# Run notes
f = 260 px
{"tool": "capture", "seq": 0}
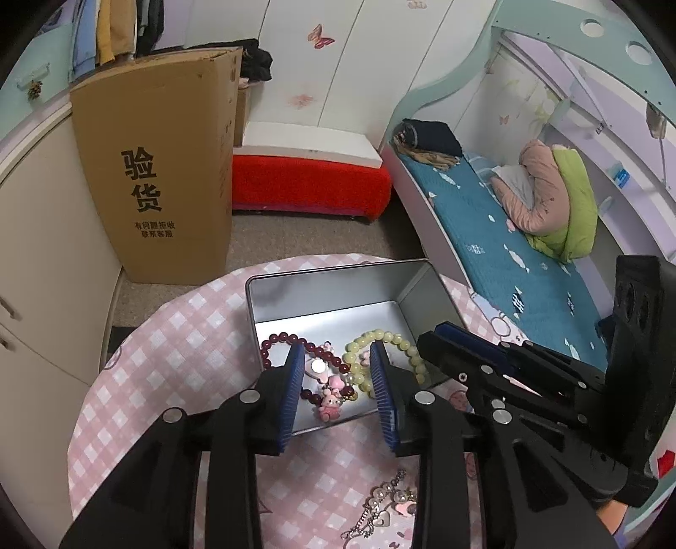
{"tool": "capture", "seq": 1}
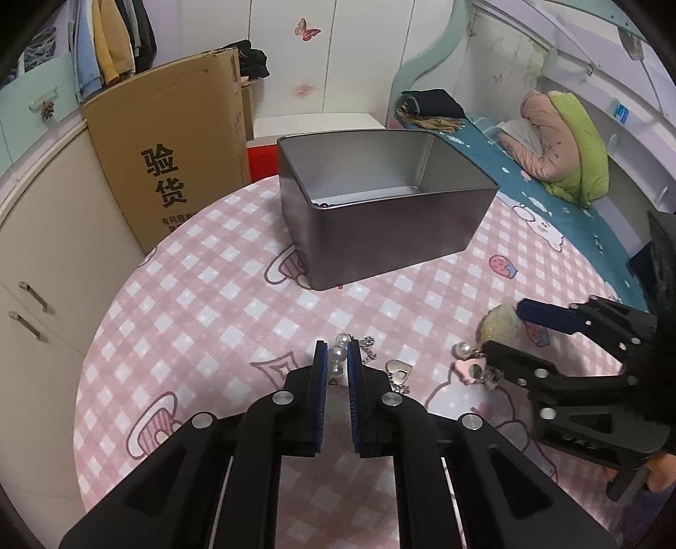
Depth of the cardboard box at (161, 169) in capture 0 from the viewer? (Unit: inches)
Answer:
20.7 inches
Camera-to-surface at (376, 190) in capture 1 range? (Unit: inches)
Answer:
9.6 inches
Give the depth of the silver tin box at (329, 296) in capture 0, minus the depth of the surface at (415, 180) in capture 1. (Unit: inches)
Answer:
-1.8 inches
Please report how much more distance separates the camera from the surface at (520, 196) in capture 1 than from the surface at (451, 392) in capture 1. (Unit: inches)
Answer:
28.2 inches
